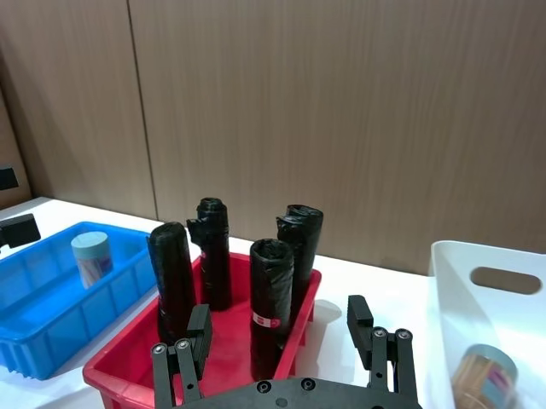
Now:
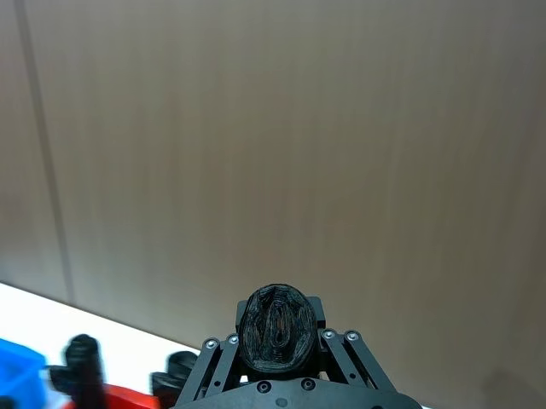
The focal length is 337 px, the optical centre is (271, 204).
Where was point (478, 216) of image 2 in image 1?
out of view
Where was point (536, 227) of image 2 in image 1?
out of view
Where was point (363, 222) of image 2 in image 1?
[438, 102]
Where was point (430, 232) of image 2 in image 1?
[500, 102]
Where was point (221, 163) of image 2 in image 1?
[304, 63]
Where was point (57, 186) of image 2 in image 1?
[143, 106]
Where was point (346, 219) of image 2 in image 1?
[422, 100]
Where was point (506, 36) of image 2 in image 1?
out of view
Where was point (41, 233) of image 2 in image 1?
[126, 154]
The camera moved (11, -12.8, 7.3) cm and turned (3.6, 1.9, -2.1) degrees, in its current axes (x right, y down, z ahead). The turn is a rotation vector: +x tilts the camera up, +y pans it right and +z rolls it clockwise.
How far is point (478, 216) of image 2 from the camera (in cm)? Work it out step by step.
Same point in image 1: out of view, so can't triangulate
Estimated depth ≈ 36.2 cm
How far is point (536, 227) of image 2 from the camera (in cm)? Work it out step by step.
Same point in image 1: out of view, so can't triangulate
Estimated depth ≈ 34.4 cm
